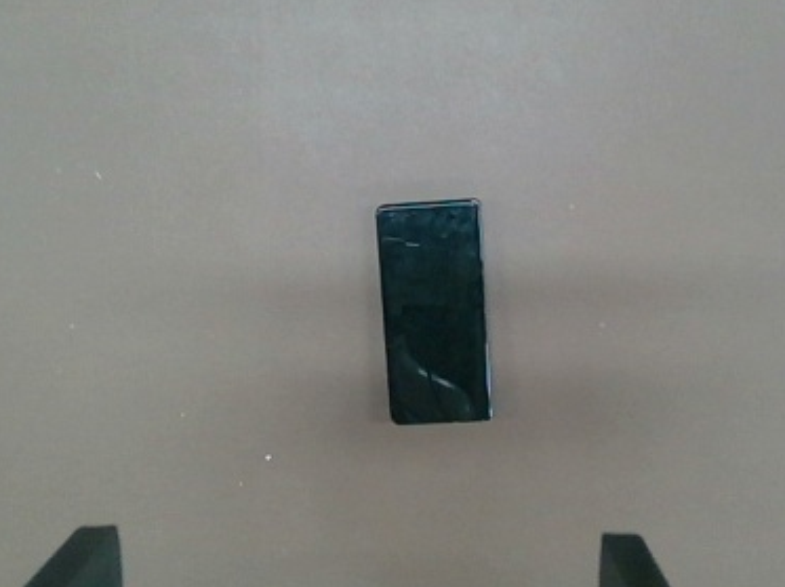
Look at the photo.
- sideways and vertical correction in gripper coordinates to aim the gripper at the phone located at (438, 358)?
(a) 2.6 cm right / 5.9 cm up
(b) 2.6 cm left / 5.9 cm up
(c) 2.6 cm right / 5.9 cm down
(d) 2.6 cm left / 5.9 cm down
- c
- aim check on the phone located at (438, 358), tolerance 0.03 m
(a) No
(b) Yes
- a
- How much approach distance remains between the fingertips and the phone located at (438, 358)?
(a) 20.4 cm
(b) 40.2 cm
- b
